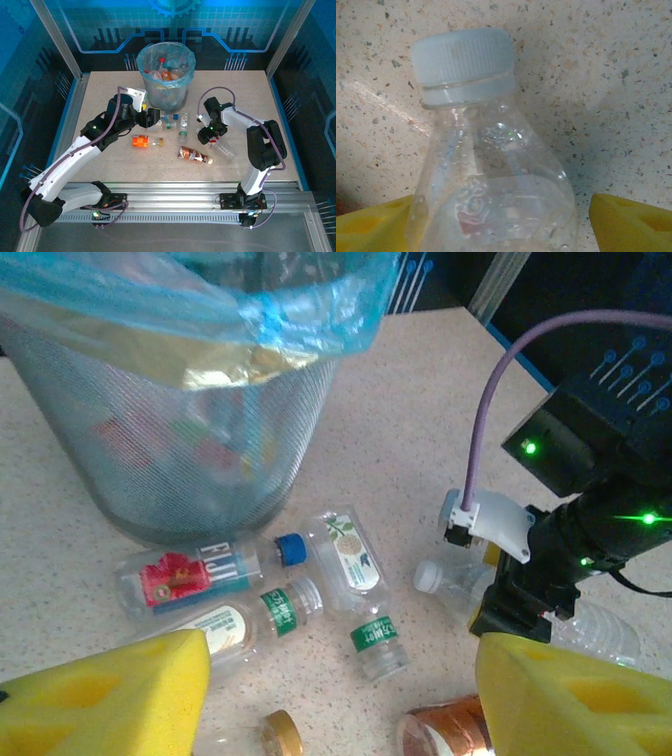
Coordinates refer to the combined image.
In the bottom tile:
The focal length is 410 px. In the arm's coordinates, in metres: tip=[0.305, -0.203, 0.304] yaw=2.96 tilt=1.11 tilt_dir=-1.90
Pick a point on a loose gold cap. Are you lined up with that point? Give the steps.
Loose gold cap: at (282, 733)
Where the gripper would land if lowered straight down: (245, 750)
Offset right in the image ≈ 0.023 m
Offset up in the image ≈ 0.008 m
Image right, in the arm's axes = (cos(yaw), sin(yaw)) = (cos(2.96), sin(2.96)) = (-0.984, 0.181)
Image up, in the arm's axes = (-sin(yaw), cos(yaw)) = (-0.181, -0.984)
Move = offset right * image right + offset up * image up = 0.023 * (-0.984, 0.181) + 0.008 * (-0.181, -0.984) = (-0.024, -0.004) m
Target = tip + move = (0.305, -0.203) + (-0.024, -0.004) = (0.281, -0.207) m
Distance to move = sqrt((-0.024)^2 + (-0.004)^2) = 0.024 m
Lined up (within 0.02 m)? 0.024 >= 0.02, so no
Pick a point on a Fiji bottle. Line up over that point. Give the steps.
Fiji bottle: at (194, 576)
Where the gripper would land if lowered straight down: (245, 750)
Offset right in the image ≈ -0.061 m
Offset up in the image ≈ 0.118 m
Image right, in the arm's axes = (cos(yaw), sin(yaw)) = (cos(2.96), sin(2.96)) = (-0.984, 0.181)
Image up, in the arm's axes = (-sin(yaw), cos(yaw)) = (-0.181, -0.984)
Move = offset right * image right + offset up * image up = -0.061 * (-0.984, 0.181) + 0.118 * (-0.181, -0.984) = (0.039, -0.127) m
Target = tip + move = (0.305, -0.203) + (0.039, -0.127) = (0.344, -0.330) m
Distance to move = sqrt(0.039^2 + (-0.127)^2) = 0.133 m
Lined up already (within 0.02 m)? 0.133 >= 0.02, so no
